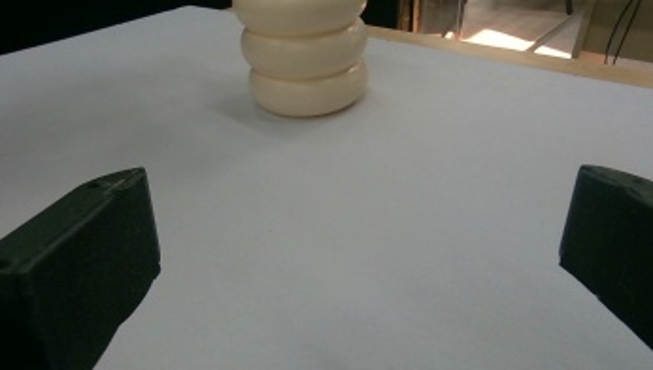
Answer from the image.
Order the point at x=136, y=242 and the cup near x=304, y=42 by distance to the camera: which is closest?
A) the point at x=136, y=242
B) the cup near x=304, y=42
A
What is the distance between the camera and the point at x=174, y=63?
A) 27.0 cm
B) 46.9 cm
B
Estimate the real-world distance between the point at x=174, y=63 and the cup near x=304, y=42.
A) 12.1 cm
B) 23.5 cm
B
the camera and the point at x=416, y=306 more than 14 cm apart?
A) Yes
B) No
A
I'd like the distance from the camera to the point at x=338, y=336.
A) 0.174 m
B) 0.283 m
A
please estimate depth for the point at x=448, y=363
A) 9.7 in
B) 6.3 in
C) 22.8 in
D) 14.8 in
B
